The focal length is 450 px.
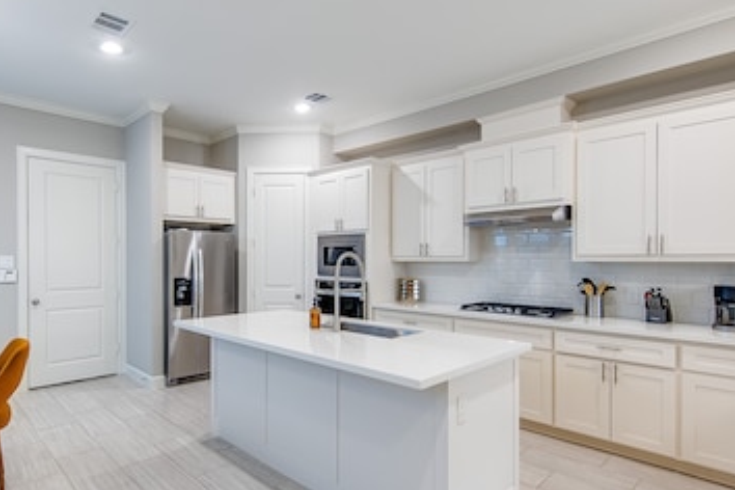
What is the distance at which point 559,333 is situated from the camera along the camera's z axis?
3524 mm

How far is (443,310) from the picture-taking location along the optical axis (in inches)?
161

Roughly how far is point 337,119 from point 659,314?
128 inches

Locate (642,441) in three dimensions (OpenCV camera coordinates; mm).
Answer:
(1617, 1242, 3192)

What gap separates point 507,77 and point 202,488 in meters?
3.78

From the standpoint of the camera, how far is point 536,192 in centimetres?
388

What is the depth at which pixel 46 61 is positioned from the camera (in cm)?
305

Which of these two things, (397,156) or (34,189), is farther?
(397,156)

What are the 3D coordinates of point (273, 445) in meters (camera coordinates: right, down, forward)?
(-0.61, 1.25, 2.66)

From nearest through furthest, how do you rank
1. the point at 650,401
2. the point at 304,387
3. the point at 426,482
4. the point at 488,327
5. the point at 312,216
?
1. the point at 426,482
2. the point at 304,387
3. the point at 650,401
4. the point at 488,327
5. the point at 312,216

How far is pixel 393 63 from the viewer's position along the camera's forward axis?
3.69 metres

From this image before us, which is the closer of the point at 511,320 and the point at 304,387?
the point at 304,387

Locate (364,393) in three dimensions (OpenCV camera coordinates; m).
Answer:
(-0.05, 0.74, 2.23)

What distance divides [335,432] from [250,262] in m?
2.85

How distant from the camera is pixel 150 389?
404cm

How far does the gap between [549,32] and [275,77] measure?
196 centimetres

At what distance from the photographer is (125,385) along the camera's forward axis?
4.11m

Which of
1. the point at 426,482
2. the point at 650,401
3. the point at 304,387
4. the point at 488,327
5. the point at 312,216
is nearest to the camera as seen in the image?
the point at 426,482

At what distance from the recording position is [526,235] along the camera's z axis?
168 inches

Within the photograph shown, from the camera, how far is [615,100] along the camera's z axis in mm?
3951

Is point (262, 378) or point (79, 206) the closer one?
point (262, 378)

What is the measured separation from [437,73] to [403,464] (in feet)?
9.97

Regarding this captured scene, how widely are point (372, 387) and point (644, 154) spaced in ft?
8.32
